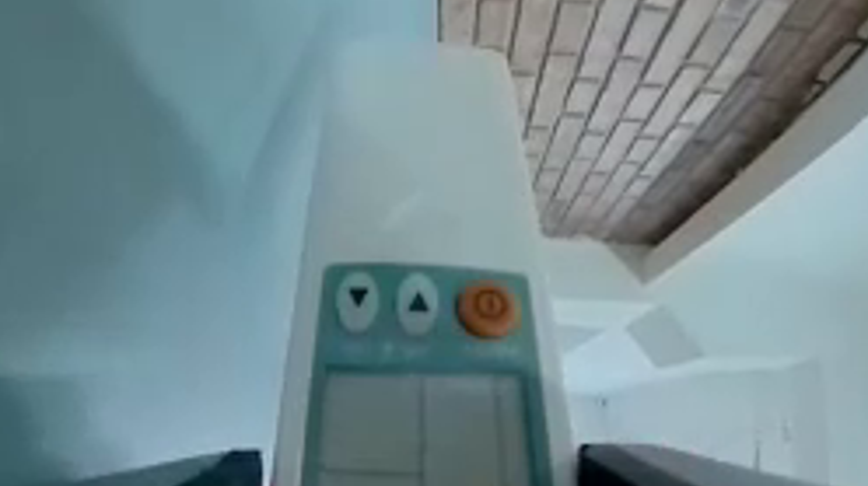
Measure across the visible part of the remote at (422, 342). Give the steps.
True size ≈ 5.0 cm
Endpoints: (292, 342), (558, 342)
Size in pixels = 558 - 292 = 266 px
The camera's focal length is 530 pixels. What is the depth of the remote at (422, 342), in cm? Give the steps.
Depth = focal length × true size / size in pixels = 530 × 5.0 / 266 = 10.0 cm
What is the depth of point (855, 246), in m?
1.131
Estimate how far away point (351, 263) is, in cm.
10.2
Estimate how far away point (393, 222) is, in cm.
10.6
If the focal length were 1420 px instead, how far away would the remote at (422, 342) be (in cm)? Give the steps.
Depth = focal length × true size / size in pixels = 1420 × 5.0 / 266 = 26.7 cm
